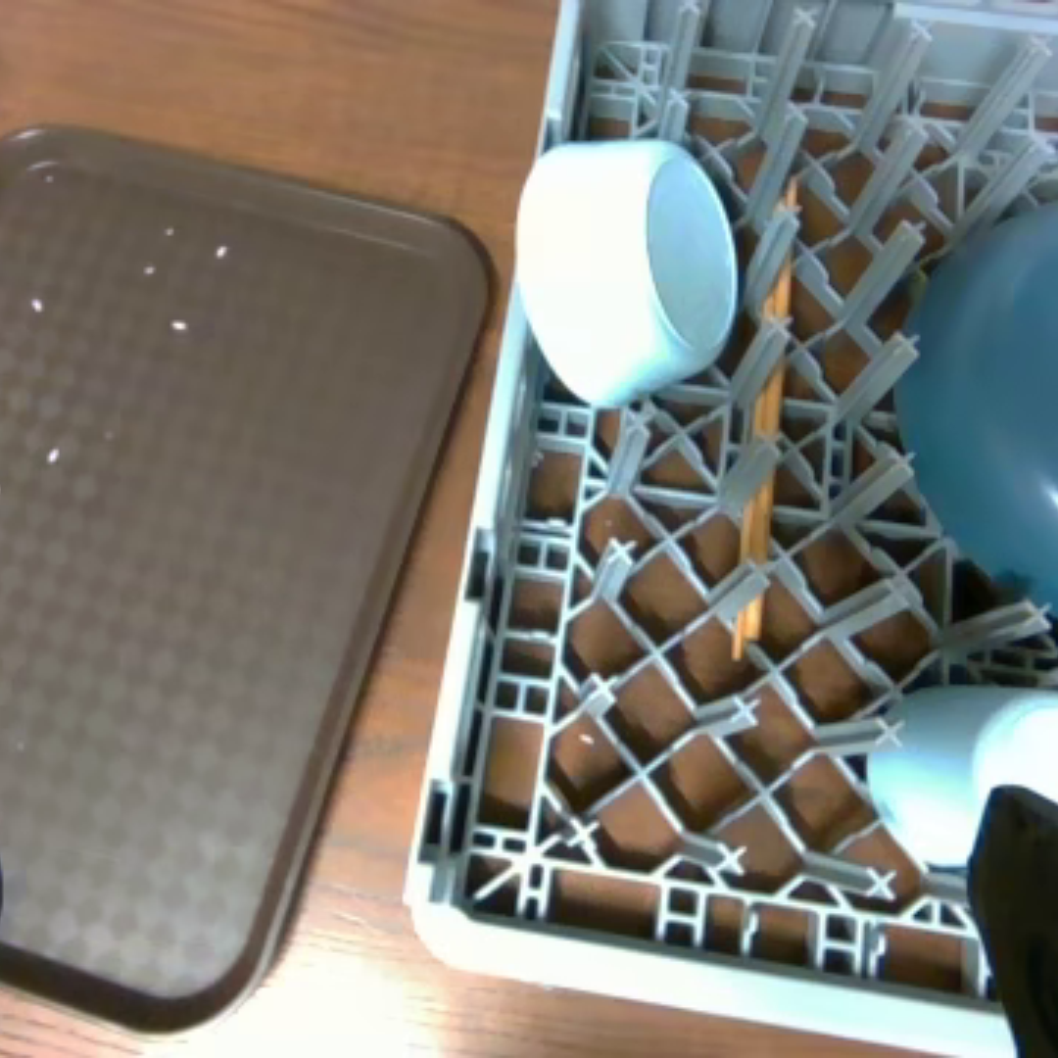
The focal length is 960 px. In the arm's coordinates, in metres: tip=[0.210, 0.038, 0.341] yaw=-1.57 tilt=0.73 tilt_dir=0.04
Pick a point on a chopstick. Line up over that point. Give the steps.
Chopstick: at (768, 409)
Spot straight below the gripper: (516, 836)
Gap right in the image ≈ 0.119 m
Gap up in the image ≈ 0.194 m
Image right, in the arm's axes = (cos(yaw), sin(yaw)) = (cos(-1.57), sin(-1.57)) = (0.001, -1.000)
Image up, in the arm's axes = (-sin(yaw), cos(yaw)) = (1.000, 0.001)
Move = gap right × image right + gap up × image up = 0.119 × (0.001, -1.000) + 0.194 × (1.000, 0.001) = (0.194, -0.119) m
New position = tip + move = (0.210, 0.038) + (0.194, -0.119) = (0.404, -0.081) m
Length of the move = √(0.194² + (-0.119)²) = 0.228 m
Lined up already (within 0.02 m)? 0.228 ≥ 0.02, so no
